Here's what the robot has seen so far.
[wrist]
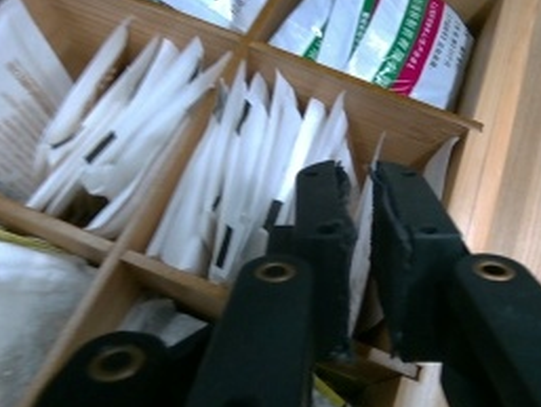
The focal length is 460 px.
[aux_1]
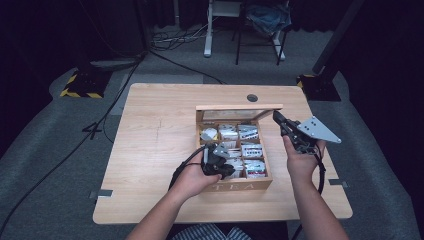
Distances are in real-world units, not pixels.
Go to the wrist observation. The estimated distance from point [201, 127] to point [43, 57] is 7 centimeters.
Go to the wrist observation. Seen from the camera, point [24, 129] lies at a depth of 16 centimeters.
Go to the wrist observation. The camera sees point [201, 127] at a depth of 12 centimeters.
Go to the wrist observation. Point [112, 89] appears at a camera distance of 14 centimeters.
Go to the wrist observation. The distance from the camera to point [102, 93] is 15 centimeters.
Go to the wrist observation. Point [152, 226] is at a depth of 11 centimeters.
